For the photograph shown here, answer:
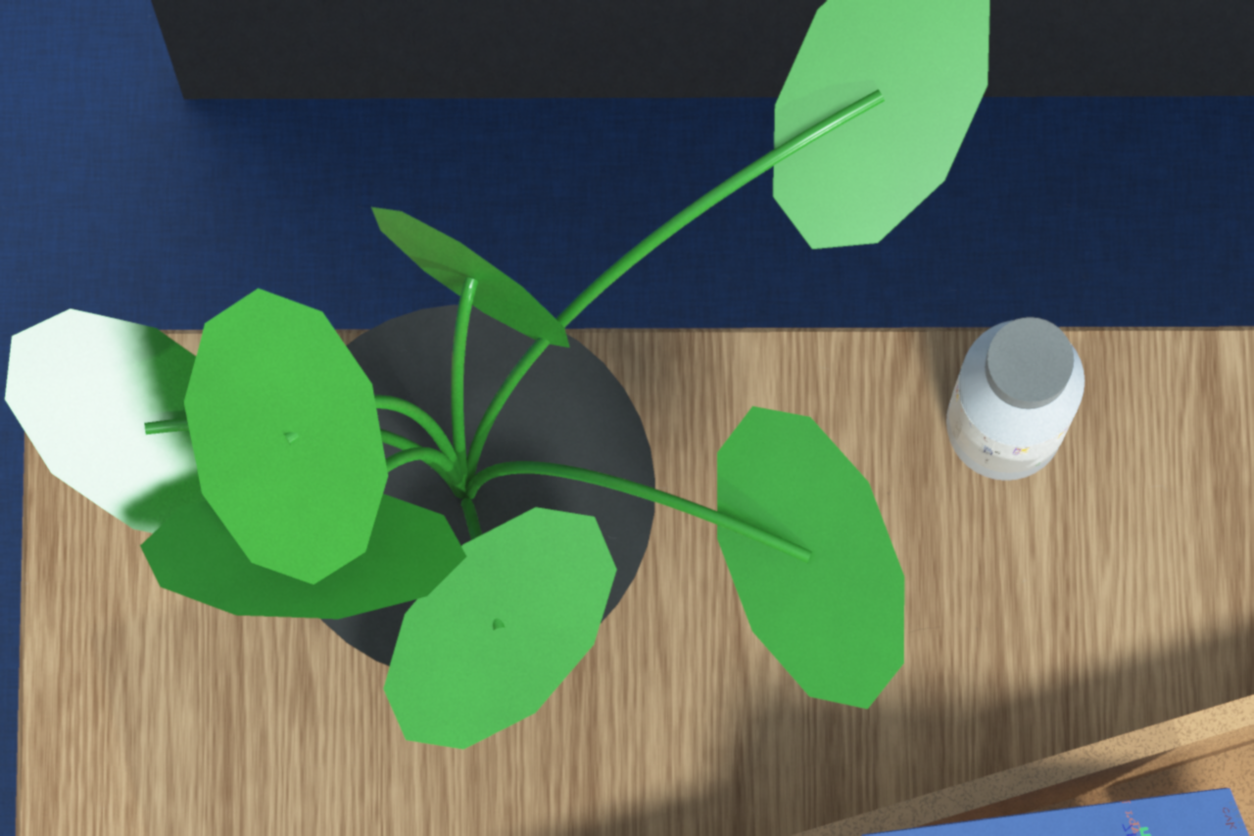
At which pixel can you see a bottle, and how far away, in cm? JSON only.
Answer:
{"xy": [1015, 398], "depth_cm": 161.9}

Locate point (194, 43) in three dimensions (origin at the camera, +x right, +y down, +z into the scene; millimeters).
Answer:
(-221, -191, 2383)

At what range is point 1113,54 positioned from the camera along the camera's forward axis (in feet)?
7.90

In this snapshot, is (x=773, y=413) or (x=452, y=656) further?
(x=452, y=656)

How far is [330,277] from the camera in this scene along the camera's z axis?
2.47 m

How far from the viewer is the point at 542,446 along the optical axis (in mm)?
1604

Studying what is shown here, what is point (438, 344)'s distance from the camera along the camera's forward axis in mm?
1611

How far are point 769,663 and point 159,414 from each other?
34.9cm

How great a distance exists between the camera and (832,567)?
143.1cm

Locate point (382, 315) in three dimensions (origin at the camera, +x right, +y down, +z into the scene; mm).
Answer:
(-129, -54, 2462)

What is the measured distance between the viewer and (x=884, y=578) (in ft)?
4.67

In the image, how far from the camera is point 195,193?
8.122 feet

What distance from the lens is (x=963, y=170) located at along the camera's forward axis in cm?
247.9

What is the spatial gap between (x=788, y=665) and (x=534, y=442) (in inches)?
7.64

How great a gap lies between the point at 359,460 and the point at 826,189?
0.16 metres

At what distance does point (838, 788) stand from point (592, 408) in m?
0.19

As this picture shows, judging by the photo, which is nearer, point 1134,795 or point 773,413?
point 773,413
